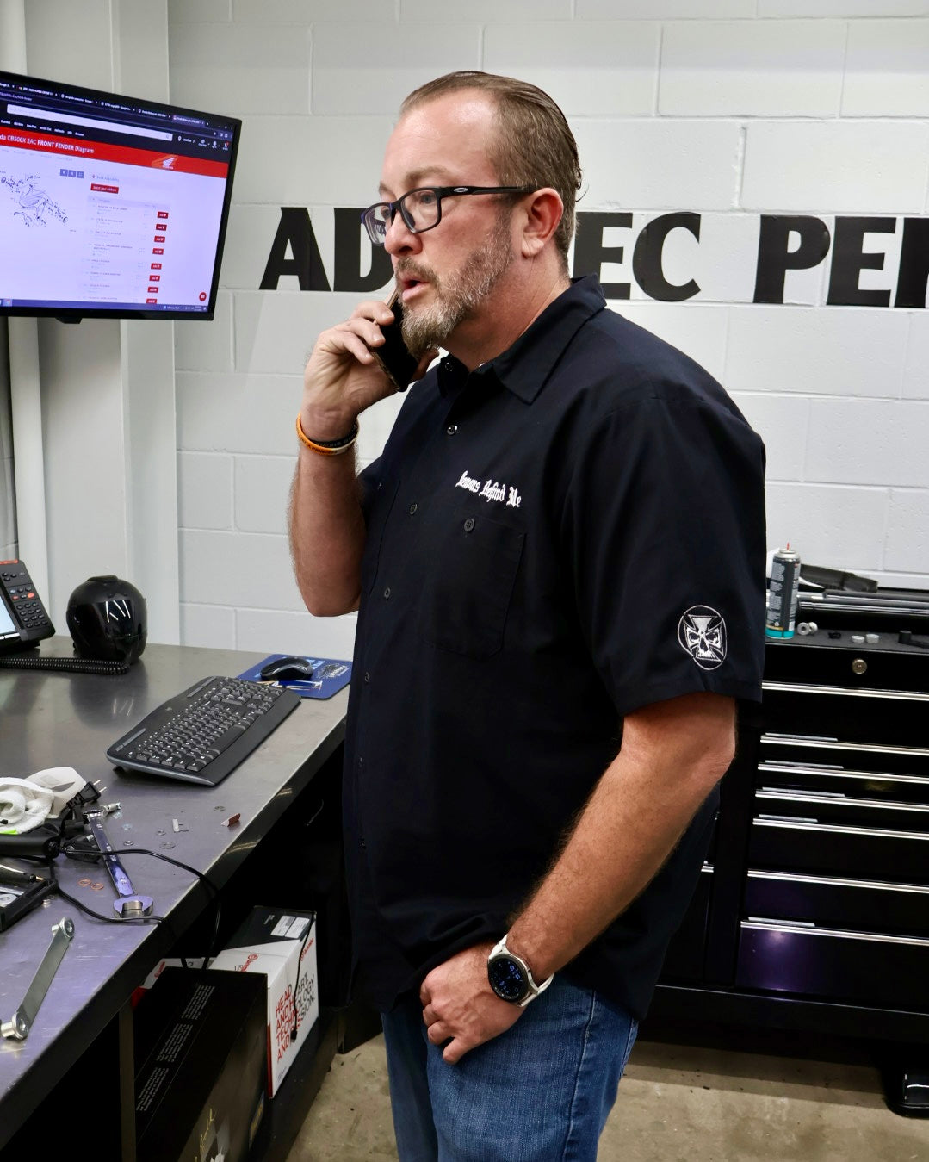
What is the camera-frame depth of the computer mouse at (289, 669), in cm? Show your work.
Opposite edges: (259, 672), (312, 667)
Physical span across the view ~ 10.6 cm
Span in pixels = sqrt((312 - 259)**2 + (672 - 667)**2) = 53 px
Focal length ~ 1050 px
Depth = focal length * physical span / span in pixels = 1050 * 10.6 / 53 = 210.0 cm
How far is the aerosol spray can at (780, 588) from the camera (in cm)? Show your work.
Opposite edges: (786, 548), (778, 639)
Physical span across the view ~ 19.7 cm
Span in pixels = sqrt((786 - 778)**2 + (639 - 548)**2) = 91 px
Depth = focal length * physical span / span in pixels = 1050 * 19.7 / 91 = 227.3 cm
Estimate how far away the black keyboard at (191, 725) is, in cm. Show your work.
Opposite edges: (107, 756), (299, 697)
Physical span across the view ~ 33.3 cm
Span in pixels = sqrt((299 - 107)**2 + (756 - 697)**2) = 201 px
Depth = focal length * physical span / span in pixels = 1050 * 33.3 / 201 = 174.0 cm
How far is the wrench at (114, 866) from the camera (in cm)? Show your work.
Opposite edges: (87, 812), (145, 919)
Physical span across the view ~ 14.8 cm
Span in pixels = sqrt((145 - 87)**2 + (919 - 812)**2) = 122 px
Depth = focal length * physical span / span in pixels = 1050 * 14.8 / 122 = 127.4 cm
